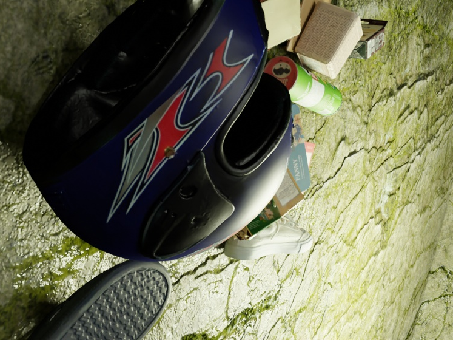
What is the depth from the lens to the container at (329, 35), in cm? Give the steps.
Edges: (345, 8), (314, 71)
Actual size across the view ≈ 13.4 cm
Size in the image = √((345 − 314)² + (71 − 8)²) = 70 px
Focal length ≈ 560 px
Distance = focal length × actual size ÷ size in the image = 560 × 13.4 ÷ 70 = 107.2 cm
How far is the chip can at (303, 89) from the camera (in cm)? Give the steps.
Edges: (266, 64), (338, 109)
Actual size across the view ≈ 16.6 cm
Size in the image = √((338 − 266)² + (109 − 64)²) = 85 px
Distance = focal length × actual size ÷ size in the image = 560 × 16.6 ÷ 85 = 109.4 cm
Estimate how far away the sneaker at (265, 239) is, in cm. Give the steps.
Edges: (223, 250), (312, 238)
Actual size across the view ≈ 17.2 cm
Size in the image = √((312 − 223)² + (250 − 238)²) = 90 px
Distance = focal length × actual size ÷ size in the image = 560 × 17.2 ÷ 90 = 107.0 cm
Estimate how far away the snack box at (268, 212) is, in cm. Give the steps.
Edges: (291, 174), (239, 239)
Actual size across the view ≈ 14.0 cm
Size in the image = √((291 − 239)² + (239 − 174)²) = 83 px
Distance = focal length × actual size ÷ size in the image = 560 × 14.0 ÷ 83 = 94.5 cm
